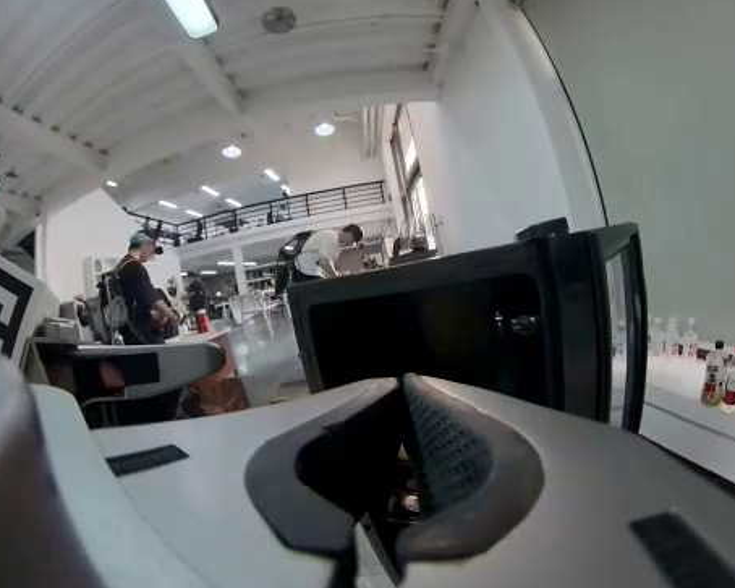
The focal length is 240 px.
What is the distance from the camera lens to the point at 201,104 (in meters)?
1.883

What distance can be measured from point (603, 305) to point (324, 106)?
2.683 meters

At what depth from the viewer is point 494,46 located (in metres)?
0.955

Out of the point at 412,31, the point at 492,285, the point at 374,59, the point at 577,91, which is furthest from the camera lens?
the point at 374,59

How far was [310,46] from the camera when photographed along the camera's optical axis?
4.781 feet

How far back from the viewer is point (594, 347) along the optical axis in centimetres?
16.9

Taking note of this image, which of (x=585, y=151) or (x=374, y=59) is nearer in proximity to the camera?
(x=585, y=151)

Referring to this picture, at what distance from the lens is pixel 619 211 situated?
2.569 ft

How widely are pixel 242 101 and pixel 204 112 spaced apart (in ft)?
1.407

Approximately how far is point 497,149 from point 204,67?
2373 mm

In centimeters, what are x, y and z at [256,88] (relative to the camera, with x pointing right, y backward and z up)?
(-116.7, -184.5, 194.8)

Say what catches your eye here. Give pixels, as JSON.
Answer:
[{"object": "fridge", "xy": [429, 316]}]

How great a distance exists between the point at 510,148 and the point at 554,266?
153.9 centimetres

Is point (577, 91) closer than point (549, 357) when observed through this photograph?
No

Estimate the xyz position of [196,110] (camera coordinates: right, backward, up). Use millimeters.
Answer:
(-1856, -1905, 1794)

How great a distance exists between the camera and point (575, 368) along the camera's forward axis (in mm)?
188

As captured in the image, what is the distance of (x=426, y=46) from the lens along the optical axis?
1.551m

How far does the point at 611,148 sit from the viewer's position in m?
0.701
